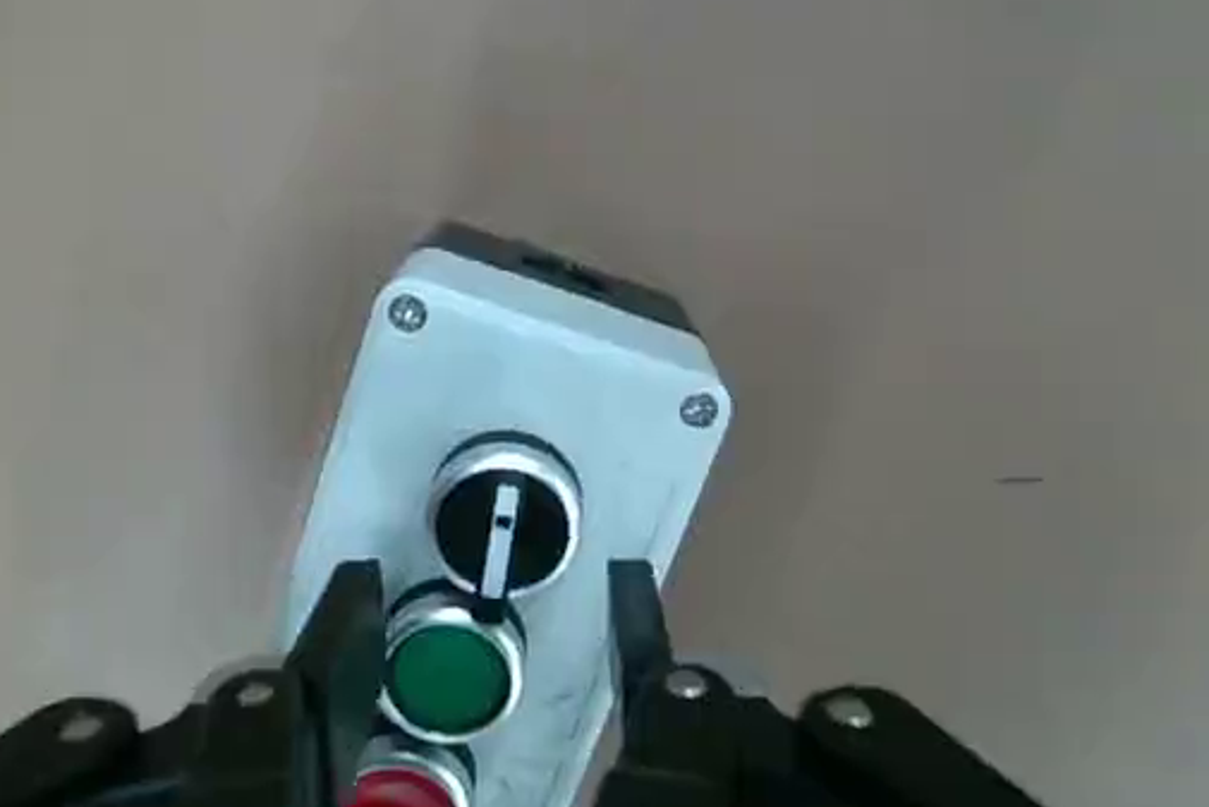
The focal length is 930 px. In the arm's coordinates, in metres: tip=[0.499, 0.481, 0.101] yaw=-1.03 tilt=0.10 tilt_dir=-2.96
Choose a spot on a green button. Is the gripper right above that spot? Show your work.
Green button: pixel (448, 676)
Going straight down, the gripper lands at: (505, 570)
Gap right in the image ≈ -0.012 m
Gap up in the image ≈ -0.023 m
Image right, in the arm's axes = (cos(yaw), sin(yaw)) = (cos(-1.03), sin(-1.03)) = (0.515, -0.857)
Image up, in the arm's axes = (-sin(yaw), cos(yaw)) = (0.857, 0.515)
Move = gap right × image right + gap up × image up = -0.012 × (0.515, -0.857) + (-0.023) × (0.857, 0.515) = (-0.026, -0.002) m
Goal = tip + move = (0.499, 0.481) + (-0.026, -0.002) = (0.473, 0.479) m
Distance to move = √((-0.026)² + (-0.002)²) = 0.026 m
Lined up (within 0.02 m)? 0.026 ≥ 0.02, so no
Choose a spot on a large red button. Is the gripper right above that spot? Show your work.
Large red button: pixel (396, 805)
Going straight down, the gripper lands at: (505, 570)
Gap right in the image ≈ -0.022 m
Gap up in the image ≈ -0.049 m
Image right, in the arm's axes = (cos(yaw), sin(yaw)) = (cos(-1.03), sin(-1.03)) = (0.515, -0.857)
Image up, in the arm's axes = (-sin(yaw), cos(yaw)) = (0.857, 0.515)
Move = gap right × image right + gap up × image up = -0.022 × (0.515, -0.857) + (-0.049) × (0.857, 0.515) = (-0.053, -0.006) m
Goal = tip + move = (0.499, 0.481) + (-0.053, -0.006) = (0.446, 0.475) m
Distance to move = √((-0.053)² + (-0.006)²) = 0.053 m
Lined up (within 0.02 m)? 0.053 ≥ 0.02, so no
